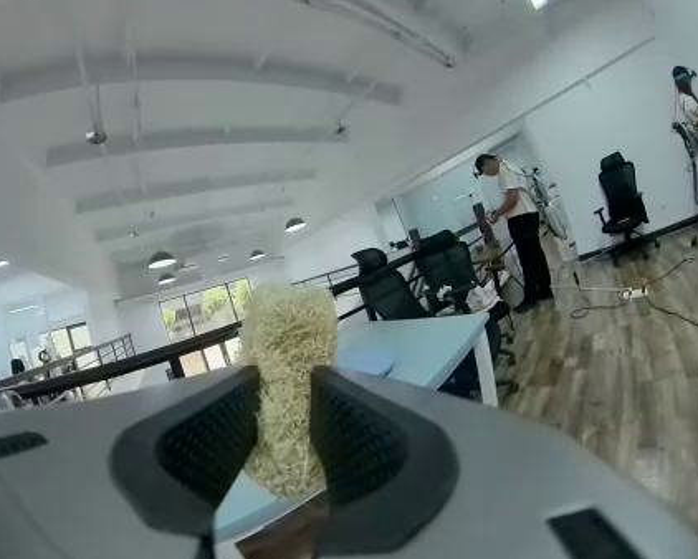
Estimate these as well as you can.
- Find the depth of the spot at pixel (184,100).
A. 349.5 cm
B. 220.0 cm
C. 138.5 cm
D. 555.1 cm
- B
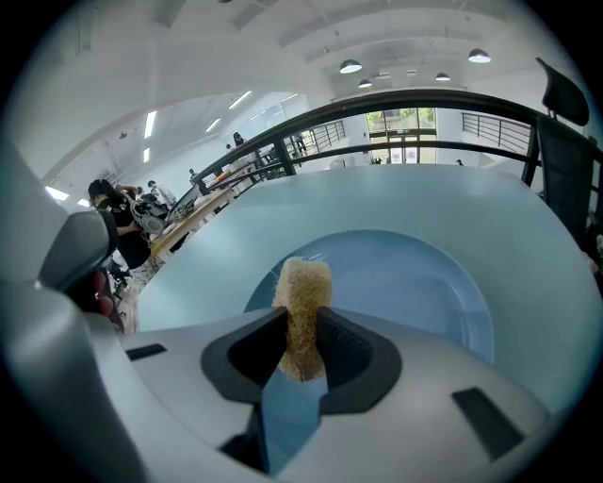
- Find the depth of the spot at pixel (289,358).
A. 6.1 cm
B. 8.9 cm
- B
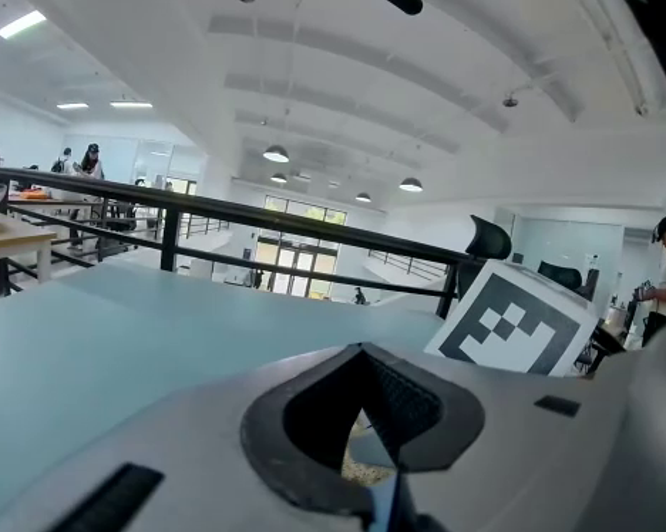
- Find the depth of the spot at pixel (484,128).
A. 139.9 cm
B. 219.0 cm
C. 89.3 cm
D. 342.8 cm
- D
